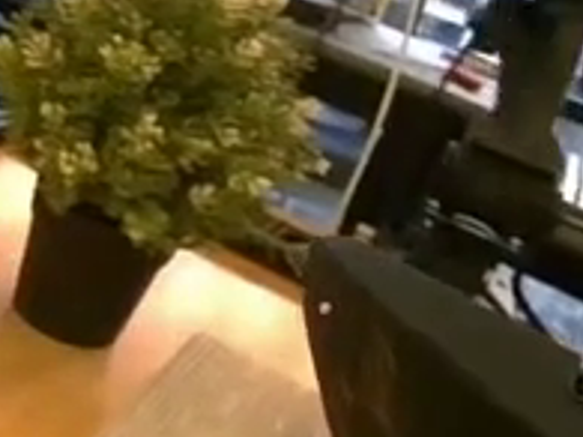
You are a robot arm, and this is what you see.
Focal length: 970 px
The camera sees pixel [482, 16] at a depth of 65.7 cm.
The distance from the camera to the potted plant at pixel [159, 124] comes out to 45.7 cm.
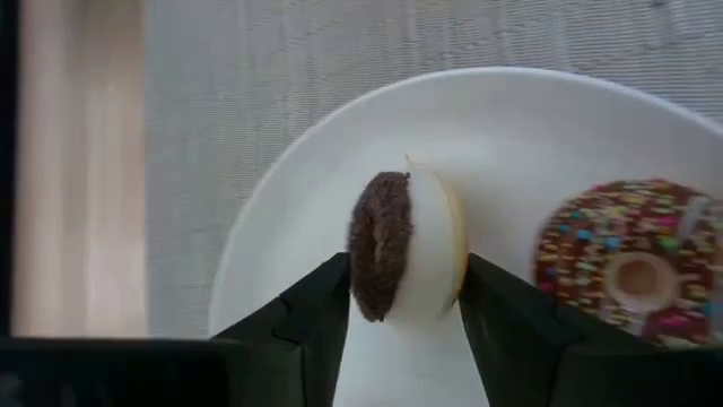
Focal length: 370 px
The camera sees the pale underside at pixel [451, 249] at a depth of 8.9 cm.
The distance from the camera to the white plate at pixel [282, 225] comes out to 14.8 cm.
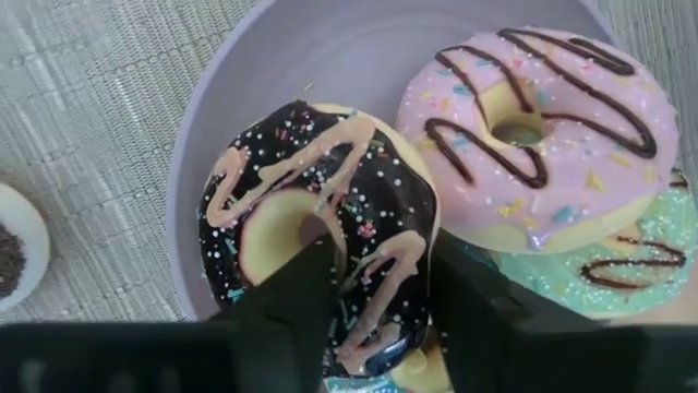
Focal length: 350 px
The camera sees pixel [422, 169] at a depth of 9.7 cm.
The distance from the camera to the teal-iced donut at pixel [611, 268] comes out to 11.8 cm.
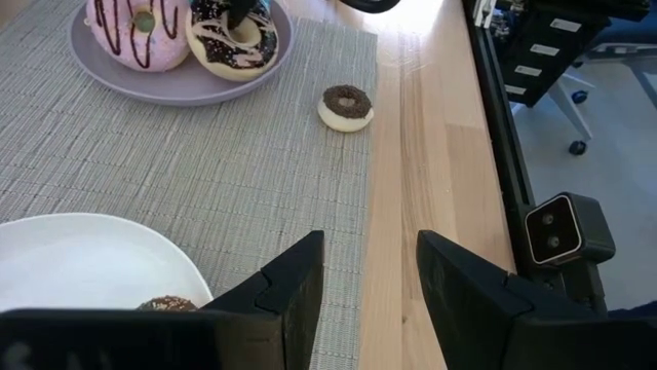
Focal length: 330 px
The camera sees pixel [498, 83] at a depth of 37.4 cm.
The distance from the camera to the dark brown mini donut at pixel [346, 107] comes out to 29.6 cm.
